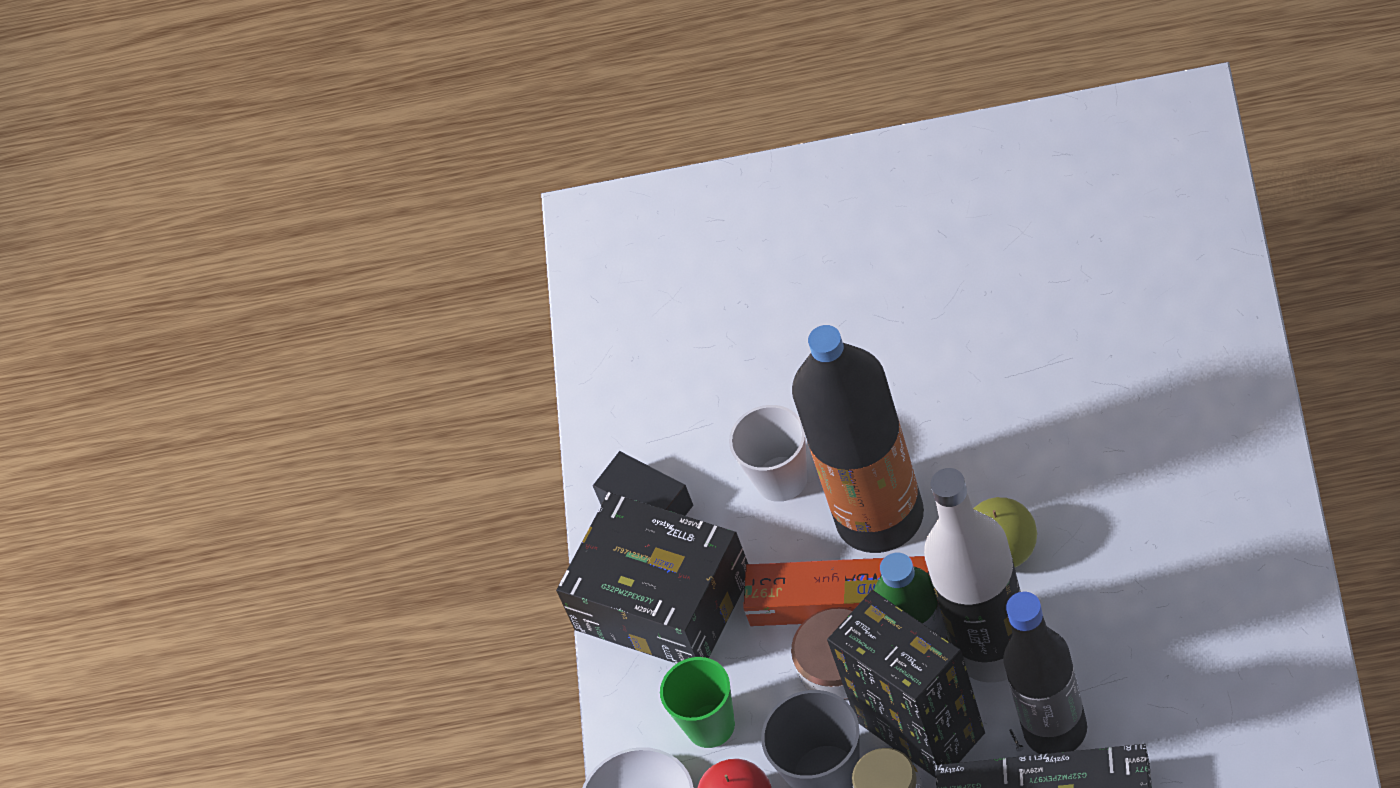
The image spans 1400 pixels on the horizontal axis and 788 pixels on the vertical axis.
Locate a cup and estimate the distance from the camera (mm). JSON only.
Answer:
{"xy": [771, 451], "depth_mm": 3677}

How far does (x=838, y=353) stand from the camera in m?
3.377

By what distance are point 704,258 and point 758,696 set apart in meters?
0.518

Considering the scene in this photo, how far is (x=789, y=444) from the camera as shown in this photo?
144.28 inches

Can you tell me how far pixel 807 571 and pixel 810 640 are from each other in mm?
74

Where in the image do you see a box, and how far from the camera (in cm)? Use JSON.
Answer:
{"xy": [653, 580], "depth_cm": 354.6}

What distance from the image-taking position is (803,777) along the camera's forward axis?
11.143 ft

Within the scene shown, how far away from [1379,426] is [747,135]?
91.7 cm

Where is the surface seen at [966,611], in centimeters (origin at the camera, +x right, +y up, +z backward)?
(24.2, -19.8, -339.5)

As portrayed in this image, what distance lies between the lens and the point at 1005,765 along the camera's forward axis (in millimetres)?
3410

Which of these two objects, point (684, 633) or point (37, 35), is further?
point (37, 35)

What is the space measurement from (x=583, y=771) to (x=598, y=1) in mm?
1139

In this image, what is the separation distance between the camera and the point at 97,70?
504.7 centimetres

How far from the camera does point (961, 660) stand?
3.357m

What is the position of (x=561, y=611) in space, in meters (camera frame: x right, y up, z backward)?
(-0.164, -0.258, -4.437)

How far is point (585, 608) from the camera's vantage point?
11.708ft

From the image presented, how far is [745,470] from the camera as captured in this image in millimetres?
3614

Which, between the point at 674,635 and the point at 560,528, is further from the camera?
the point at 560,528

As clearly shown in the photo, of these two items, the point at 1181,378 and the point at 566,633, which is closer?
the point at 1181,378
